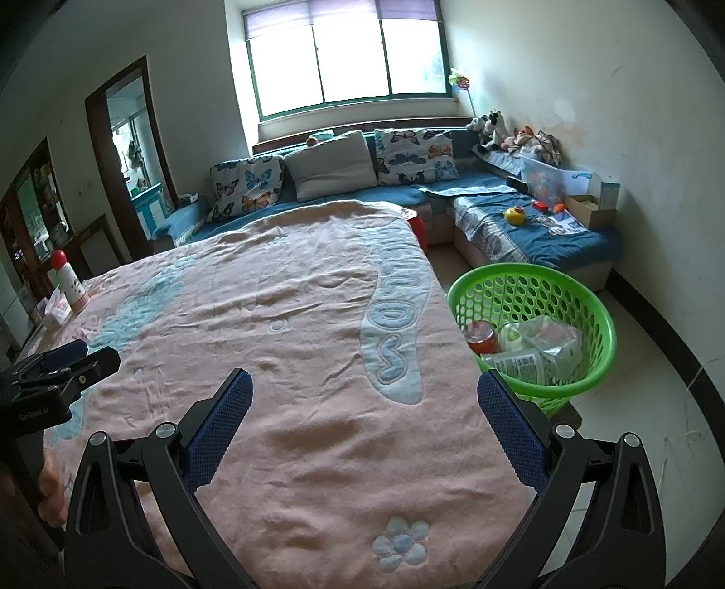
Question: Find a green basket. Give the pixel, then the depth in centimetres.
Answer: (589,317), 33.7 cm

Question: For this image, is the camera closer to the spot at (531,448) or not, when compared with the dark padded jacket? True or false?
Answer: Dark padded jacket not visible

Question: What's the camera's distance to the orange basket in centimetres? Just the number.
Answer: No orange basket visible

